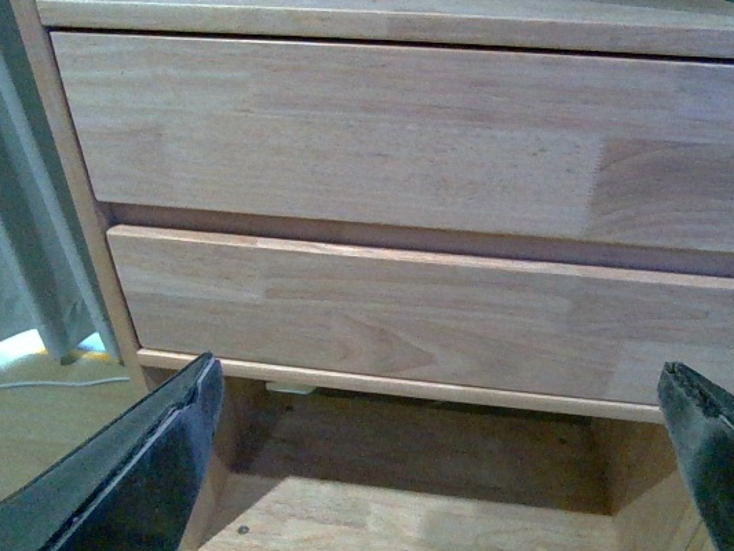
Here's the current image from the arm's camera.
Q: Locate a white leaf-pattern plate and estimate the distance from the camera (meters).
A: can't see any white leaf-pattern plate
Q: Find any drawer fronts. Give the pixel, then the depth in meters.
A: [417, 131], 0.363 m
